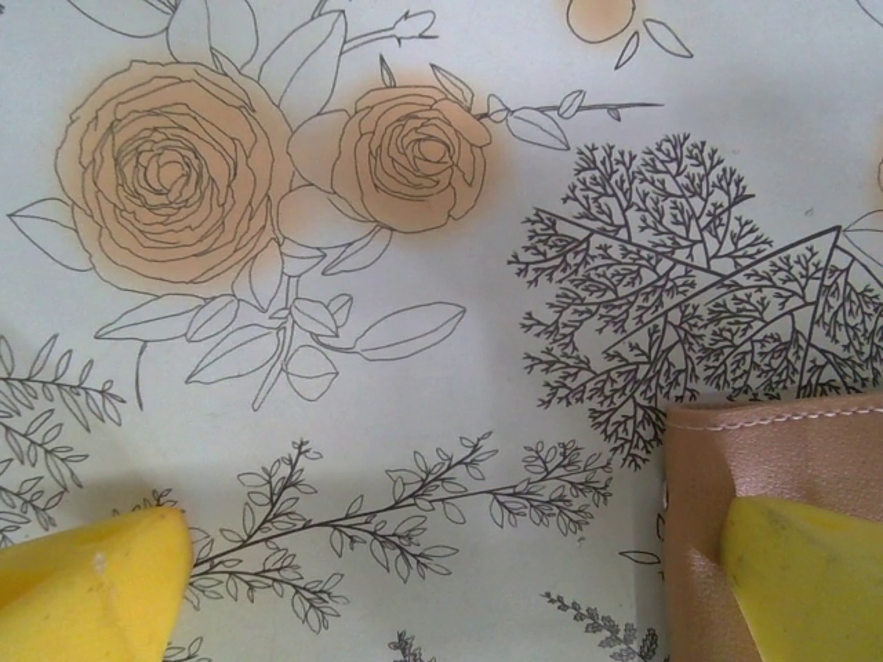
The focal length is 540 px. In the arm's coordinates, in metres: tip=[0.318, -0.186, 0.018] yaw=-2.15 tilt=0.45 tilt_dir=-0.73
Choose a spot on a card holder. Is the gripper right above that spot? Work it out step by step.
Card holder: at (814, 451)
Where the gripper would land: (454, 519)
Offset right in the picture: about 0.062 m
Offset up in the picture: about 0.013 m
Picture right, in the arm's axes = (cos(yaw), sin(yaw)) = (cos(-2.15), sin(-2.15)) = (-0.547, -0.837)
Picture up, in the arm's axes = (-sin(yaw), cos(yaw)) = (0.837, -0.547)
Move = offset right * picture right + offset up * picture up = 0.062 * (-0.547, -0.837) + 0.013 * (0.837, -0.547) = (-0.023, -0.059) m
Target = tip + move = (0.318, -0.186) + (-0.023, -0.059) = (0.295, -0.245) m
Distance to move = sqrt((-0.023)^2 + (-0.059)^2) = 0.063 m
Lined up (within 0.02 m)? 0.063 >= 0.02, so no
